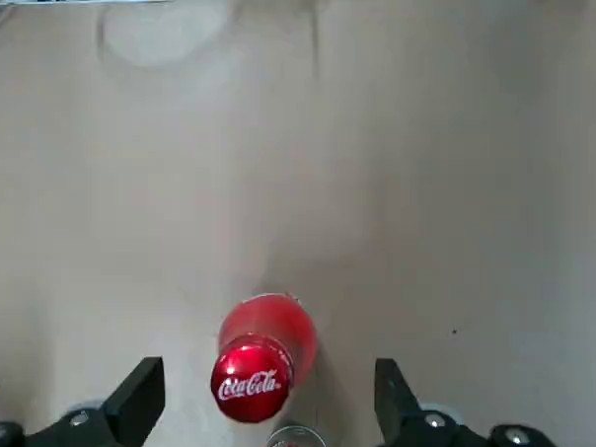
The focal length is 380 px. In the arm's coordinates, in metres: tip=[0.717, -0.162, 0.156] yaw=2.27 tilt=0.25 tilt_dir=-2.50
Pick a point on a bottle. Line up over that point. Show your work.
Bottle: pixel (266, 337)
Spot straight below the gripper: (271, 366)
Error right in the picture ~ -0.001 m
Error up in the picture ~ 0.013 m
Picture right, in the arm's axes = (cos(yaw), sin(yaw)) = (cos(2.27), sin(2.27)) = (-0.644, 0.765)
Picture up, in the arm's axes = (-sin(yaw), cos(yaw)) = (-0.765, -0.644)
Move = error right * picture right + error up * picture up = -0.001 * (-0.644, 0.765) + 0.013 * (-0.765, -0.644) = (-0.009, -0.009) m
New position = tip + move = (0.717, -0.162) + (-0.009, -0.009) = (0.708, -0.171) m
Distance to move = sqrt((-0.009)**2 + (-0.009)**2) = 0.013 m
Already lined up (within 0.02 m)? 0.013 < 0.02, so yes
